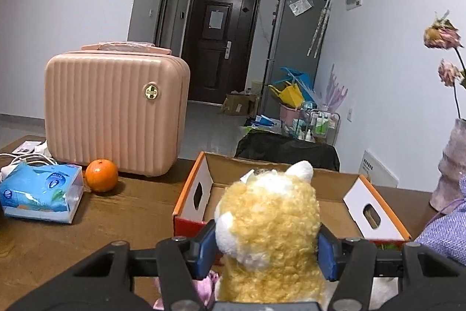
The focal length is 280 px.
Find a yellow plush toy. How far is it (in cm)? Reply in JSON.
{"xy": [267, 215], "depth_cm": 12.0}
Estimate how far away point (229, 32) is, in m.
4.316
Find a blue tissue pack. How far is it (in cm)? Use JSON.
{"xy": [47, 192], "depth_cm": 31.2}
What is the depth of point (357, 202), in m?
0.520
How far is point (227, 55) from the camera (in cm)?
446.4
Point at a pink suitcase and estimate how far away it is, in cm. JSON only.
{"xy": [115, 105], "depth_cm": 44.4}
